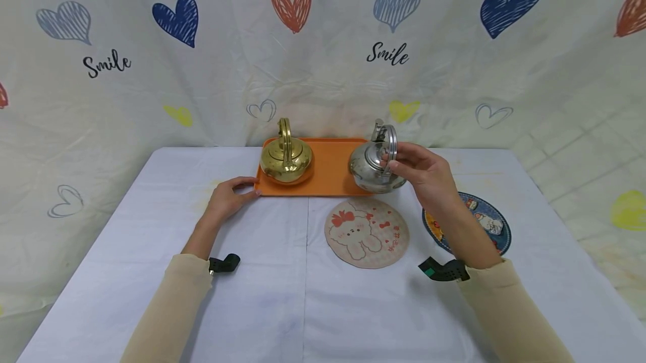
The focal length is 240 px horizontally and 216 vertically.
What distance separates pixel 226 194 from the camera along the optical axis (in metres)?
0.491

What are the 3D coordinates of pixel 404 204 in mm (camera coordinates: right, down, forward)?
(205, 60, 547)

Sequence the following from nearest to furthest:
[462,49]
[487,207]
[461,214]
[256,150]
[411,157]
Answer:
[461,214] → [411,157] → [462,49] → [487,207] → [256,150]

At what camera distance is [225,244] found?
50.4 centimetres

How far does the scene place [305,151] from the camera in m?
0.553

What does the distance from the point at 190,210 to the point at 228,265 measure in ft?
0.695

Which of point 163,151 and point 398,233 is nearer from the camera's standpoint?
point 398,233

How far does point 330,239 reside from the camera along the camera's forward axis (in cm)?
49.9

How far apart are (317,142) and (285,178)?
0.569ft

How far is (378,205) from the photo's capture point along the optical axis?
549mm

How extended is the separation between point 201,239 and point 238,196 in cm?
12.0

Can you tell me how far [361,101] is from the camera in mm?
591

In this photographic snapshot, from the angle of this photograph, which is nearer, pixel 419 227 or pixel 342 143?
pixel 419 227

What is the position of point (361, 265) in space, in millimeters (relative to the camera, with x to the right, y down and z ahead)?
(89, 183, 461)

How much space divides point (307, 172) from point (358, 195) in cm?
13.5

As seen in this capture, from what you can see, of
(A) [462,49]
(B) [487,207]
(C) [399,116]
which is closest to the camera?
(A) [462,49]

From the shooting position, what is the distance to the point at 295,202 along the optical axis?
56.5 centimetres

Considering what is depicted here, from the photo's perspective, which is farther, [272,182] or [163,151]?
[163,151]

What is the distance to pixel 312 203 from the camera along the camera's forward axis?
1.837 ft

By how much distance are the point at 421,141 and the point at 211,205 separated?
571mm

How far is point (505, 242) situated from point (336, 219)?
1.138 ft

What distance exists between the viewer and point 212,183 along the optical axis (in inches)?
24.27

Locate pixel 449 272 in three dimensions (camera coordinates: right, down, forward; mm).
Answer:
(196, 149, 349)
